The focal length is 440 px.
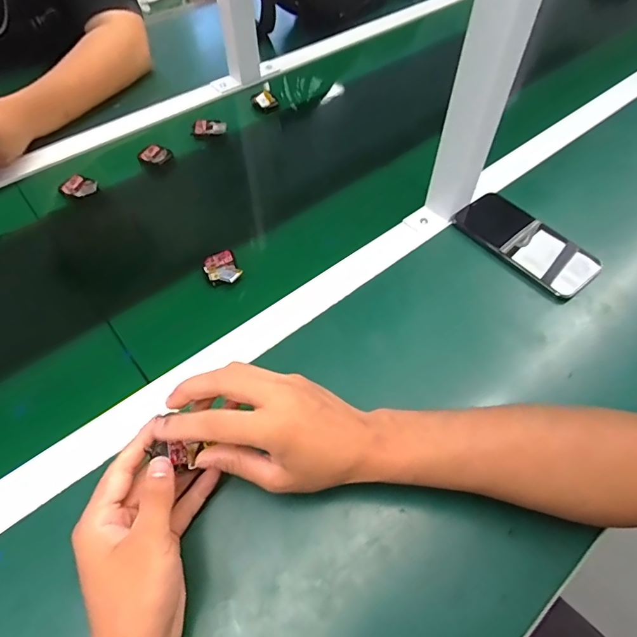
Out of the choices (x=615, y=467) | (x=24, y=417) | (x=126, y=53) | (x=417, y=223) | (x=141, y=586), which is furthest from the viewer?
(x=126, y=53)

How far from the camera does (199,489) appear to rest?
334 millimetres

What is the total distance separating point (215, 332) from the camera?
0.49 meters

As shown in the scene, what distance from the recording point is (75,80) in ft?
2.02

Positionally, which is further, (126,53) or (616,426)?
(126,53)

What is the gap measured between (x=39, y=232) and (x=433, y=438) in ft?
2.52

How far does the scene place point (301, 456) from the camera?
0.952ft

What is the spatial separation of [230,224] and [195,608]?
0.73 meters

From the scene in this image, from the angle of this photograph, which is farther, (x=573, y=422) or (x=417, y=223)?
(x=417, y=223)

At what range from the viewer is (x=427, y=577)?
0.32 m

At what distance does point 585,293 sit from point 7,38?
0.93 meters

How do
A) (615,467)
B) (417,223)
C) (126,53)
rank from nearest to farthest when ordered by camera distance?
(615,467), (417,223), (126,53)

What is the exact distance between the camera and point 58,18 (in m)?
0.71

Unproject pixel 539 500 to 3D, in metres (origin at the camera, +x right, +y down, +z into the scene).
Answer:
(0.159, 0.130, 0.312)

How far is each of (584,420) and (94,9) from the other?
862 mm

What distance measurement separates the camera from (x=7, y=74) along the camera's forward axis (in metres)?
0.75

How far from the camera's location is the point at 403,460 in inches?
12.28

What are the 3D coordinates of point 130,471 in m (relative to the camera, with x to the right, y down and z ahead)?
(-0.129, 0.105, 0.298)

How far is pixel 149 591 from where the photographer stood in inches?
9.95

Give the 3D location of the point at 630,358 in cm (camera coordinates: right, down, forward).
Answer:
(31.8, 4.0, 44.3)

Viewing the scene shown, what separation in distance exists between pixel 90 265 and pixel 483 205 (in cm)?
70.8

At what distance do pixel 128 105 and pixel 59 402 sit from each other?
512 millimetres

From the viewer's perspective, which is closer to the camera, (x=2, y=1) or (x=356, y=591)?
(x=356, y=591)
